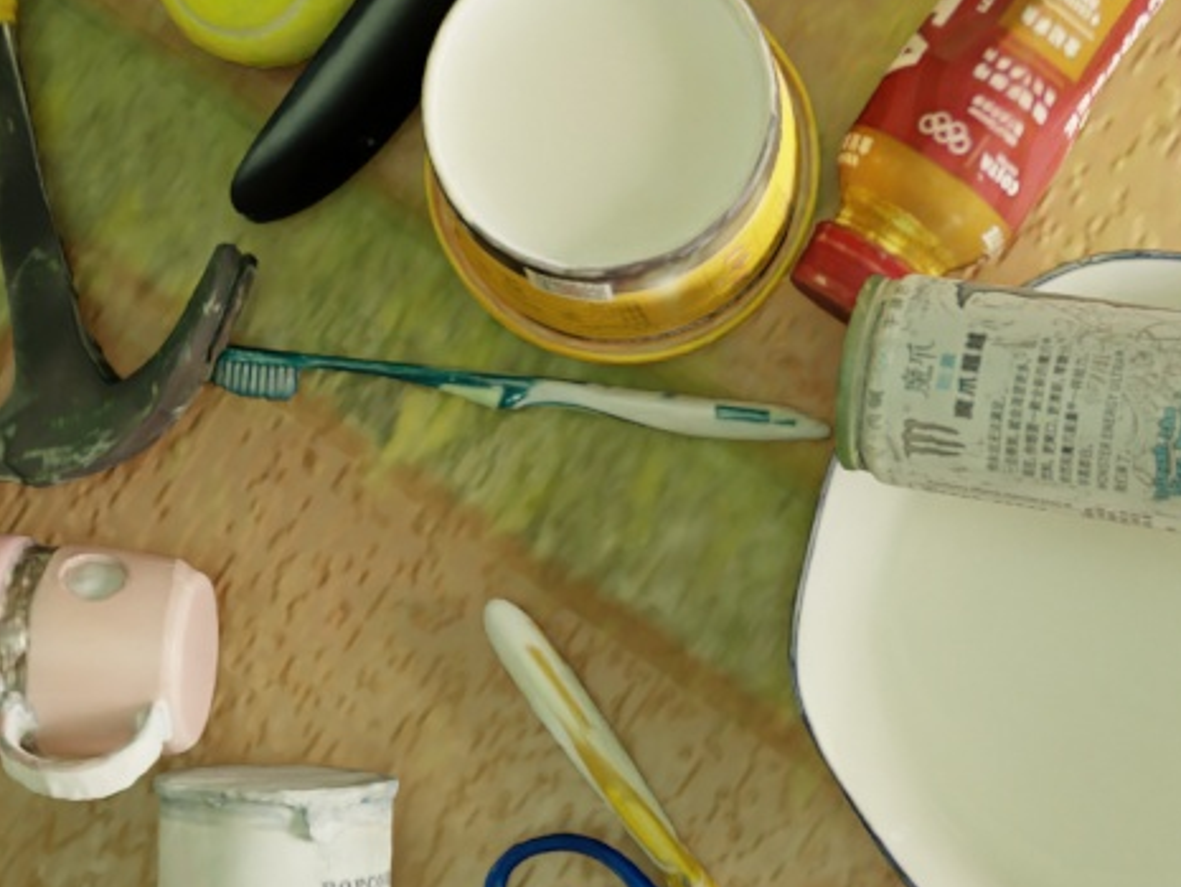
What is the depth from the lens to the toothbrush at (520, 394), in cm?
70.2
